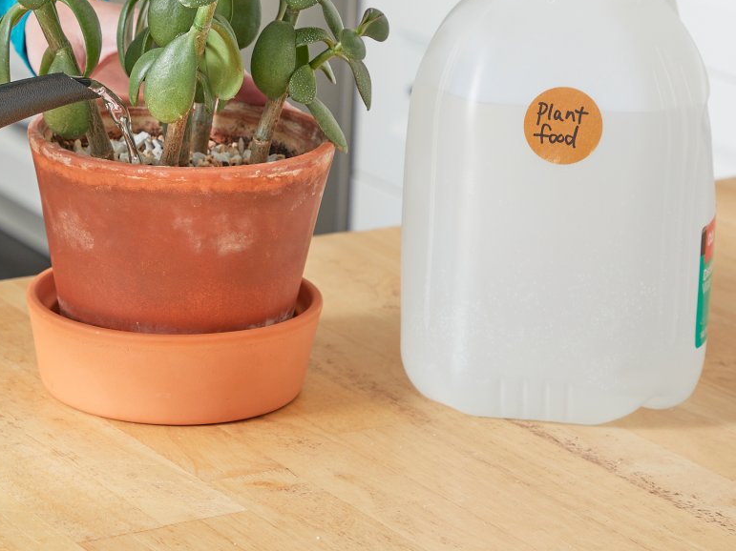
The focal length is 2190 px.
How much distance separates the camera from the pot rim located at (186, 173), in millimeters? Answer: 1088 millimeters.
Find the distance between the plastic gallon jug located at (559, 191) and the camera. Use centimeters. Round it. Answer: 109 centimeters.
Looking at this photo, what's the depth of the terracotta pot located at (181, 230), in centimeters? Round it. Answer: 110 centimeters.
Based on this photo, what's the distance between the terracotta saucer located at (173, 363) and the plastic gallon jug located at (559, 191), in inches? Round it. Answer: 8 inches.
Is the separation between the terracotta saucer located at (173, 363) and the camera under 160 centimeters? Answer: Yes.
